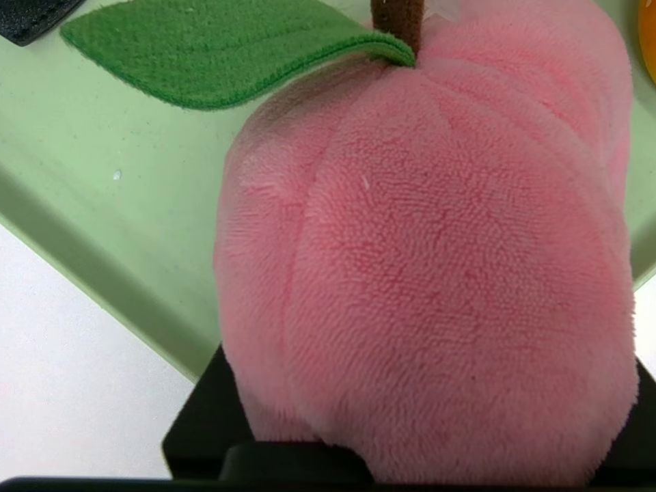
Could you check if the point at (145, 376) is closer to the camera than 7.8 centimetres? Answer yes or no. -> No.
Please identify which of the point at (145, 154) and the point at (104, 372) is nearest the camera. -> The point at (145, 154).
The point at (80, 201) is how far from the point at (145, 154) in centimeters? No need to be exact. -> 3 centimetres.
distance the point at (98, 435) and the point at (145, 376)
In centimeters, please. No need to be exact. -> 3 centimetres.
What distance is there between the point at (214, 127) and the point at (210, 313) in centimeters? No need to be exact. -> 6 centimetres.
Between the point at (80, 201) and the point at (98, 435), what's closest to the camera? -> The point at (80, 201).
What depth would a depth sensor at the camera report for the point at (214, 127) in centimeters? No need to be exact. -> 14 centimetres.
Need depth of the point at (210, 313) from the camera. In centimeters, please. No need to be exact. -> 15 centimetres.
